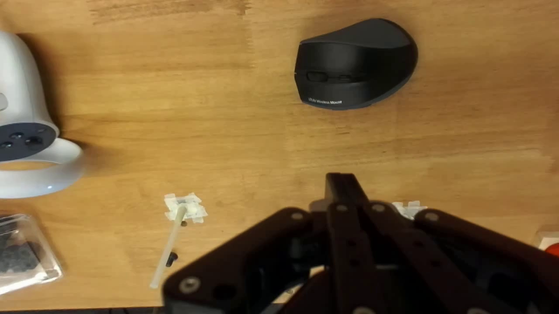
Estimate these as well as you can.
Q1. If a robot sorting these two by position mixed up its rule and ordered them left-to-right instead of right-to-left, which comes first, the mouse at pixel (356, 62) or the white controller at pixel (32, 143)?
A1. the white controller

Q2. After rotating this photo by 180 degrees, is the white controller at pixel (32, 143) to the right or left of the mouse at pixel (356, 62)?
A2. right

